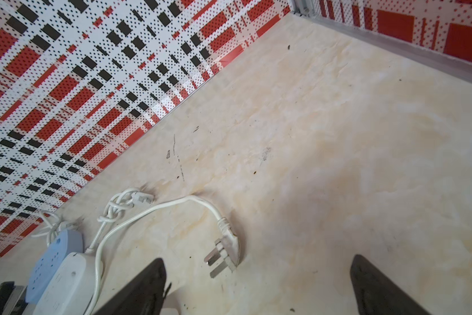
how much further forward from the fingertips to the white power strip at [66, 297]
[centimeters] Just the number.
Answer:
10.2
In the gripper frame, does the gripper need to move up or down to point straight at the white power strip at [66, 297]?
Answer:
down
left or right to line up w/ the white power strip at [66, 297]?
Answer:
left
